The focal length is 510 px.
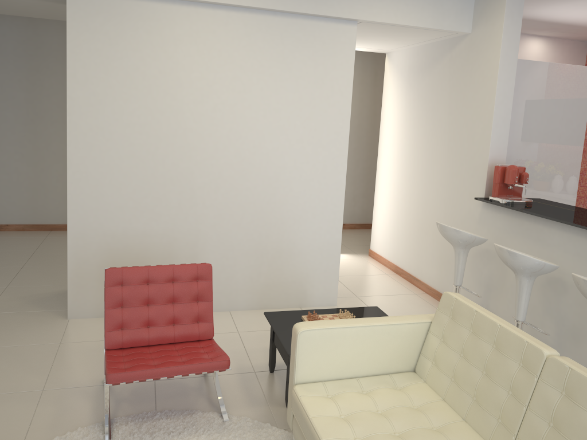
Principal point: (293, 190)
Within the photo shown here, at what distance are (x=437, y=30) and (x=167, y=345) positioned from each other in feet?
12.3

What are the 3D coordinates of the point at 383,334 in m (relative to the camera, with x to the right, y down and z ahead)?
(0.50, 0.80, 2.80)

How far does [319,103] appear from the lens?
473 cm

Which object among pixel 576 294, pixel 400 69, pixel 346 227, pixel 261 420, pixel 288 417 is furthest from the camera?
pixel 346 227

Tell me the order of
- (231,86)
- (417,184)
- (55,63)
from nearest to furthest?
(231,86) < (417,184) < (55,63)

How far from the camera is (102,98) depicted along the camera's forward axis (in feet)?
13.8

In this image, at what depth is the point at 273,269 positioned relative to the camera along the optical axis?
15.9ft

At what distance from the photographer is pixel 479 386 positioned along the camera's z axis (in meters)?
2.40

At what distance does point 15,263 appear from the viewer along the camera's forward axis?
5829mm

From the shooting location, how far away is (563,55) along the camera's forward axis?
23.9 ft

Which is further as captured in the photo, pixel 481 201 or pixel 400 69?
pixel 400 69

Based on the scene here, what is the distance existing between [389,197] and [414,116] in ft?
3.73

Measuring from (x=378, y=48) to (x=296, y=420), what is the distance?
483 cm

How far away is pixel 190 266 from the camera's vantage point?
343cm

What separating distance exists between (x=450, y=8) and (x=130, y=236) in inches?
144

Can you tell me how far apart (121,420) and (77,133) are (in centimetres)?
232

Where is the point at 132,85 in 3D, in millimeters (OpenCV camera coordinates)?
(-1349, -881, 4256)

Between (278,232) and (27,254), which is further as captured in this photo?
(27,254)

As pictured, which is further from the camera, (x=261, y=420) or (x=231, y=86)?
(x=231, y=86)

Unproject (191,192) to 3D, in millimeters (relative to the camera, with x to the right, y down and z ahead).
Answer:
(-913, 19, 4526)

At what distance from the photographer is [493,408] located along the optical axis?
2.29 metres

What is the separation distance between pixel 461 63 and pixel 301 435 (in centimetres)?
394

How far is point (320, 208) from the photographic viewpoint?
4888 millimetres
